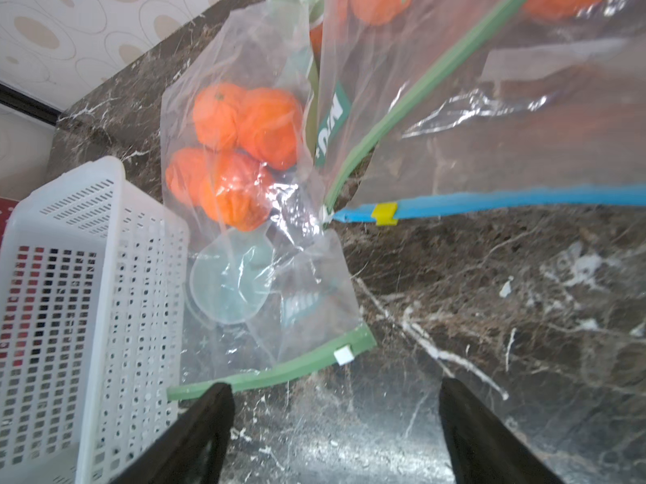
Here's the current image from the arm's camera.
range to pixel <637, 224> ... 6 inches
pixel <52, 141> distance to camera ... 26 inches
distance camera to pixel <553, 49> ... 8 inches
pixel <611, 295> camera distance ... 6 inches
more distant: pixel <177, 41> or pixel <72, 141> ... Pixel <72, 141>
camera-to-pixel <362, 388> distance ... 9 inches
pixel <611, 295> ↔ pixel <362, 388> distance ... 7 inches
